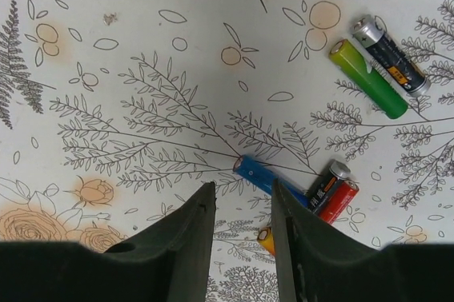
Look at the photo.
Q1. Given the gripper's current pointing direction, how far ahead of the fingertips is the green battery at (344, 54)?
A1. Looks like 0.029 m.

